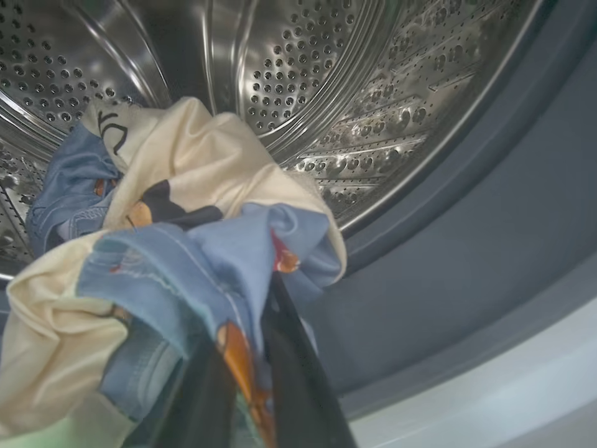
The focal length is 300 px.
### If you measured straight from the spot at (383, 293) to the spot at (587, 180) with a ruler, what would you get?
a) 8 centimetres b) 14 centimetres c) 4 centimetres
a

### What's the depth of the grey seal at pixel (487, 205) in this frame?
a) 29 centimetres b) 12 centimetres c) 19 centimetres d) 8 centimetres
b

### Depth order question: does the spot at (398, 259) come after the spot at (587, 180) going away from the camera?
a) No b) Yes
b

